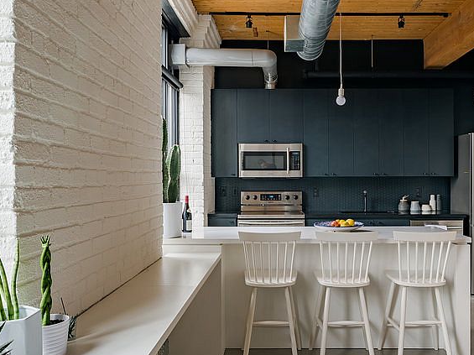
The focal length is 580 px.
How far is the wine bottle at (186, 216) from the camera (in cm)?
473.8
